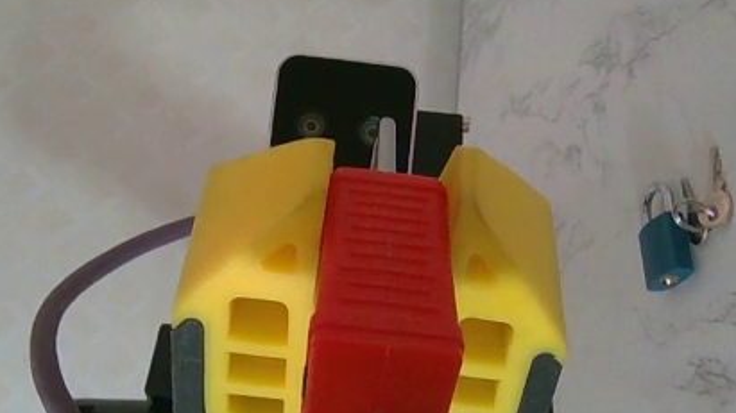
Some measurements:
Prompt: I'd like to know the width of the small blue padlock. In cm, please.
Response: 1.9

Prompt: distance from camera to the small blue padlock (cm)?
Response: 27.0

